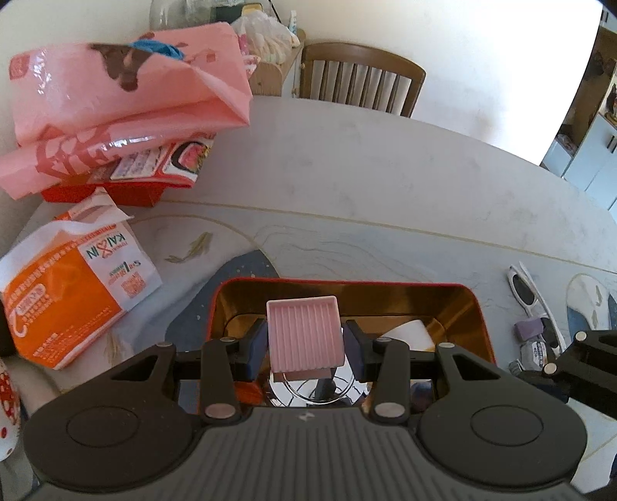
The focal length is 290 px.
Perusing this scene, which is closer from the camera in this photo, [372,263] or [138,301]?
[138,301]

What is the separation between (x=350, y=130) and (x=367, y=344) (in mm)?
402

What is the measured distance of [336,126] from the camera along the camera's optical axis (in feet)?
1.409

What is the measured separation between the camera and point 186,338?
209mm

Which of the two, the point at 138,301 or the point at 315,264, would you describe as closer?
the point at 138,301

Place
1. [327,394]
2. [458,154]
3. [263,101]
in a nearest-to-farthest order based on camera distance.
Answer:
[327,394], [458,154], [263,101]

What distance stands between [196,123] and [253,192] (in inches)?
5.18

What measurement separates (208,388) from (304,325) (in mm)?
88

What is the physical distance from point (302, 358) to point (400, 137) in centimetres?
42.0

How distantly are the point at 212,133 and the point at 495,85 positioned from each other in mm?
1278

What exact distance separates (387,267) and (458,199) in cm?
17.8

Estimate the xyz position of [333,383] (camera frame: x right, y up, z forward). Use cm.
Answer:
(1.8, -8.0, 16.9)

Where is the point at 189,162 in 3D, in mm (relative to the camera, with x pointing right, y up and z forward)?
(-84, 69, 190)

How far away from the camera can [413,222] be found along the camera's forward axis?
314 mm

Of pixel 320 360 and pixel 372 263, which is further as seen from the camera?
pixel 372 263

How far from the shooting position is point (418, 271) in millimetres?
272

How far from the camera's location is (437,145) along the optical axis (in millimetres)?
438

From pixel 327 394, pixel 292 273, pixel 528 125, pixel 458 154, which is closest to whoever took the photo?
pixel 327 394

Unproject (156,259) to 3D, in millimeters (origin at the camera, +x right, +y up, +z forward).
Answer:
(-143, -2, 251)

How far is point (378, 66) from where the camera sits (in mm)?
852

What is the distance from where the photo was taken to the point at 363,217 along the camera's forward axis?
0.310 m

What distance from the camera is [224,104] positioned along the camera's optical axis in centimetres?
18.8

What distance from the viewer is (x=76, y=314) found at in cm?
15.4
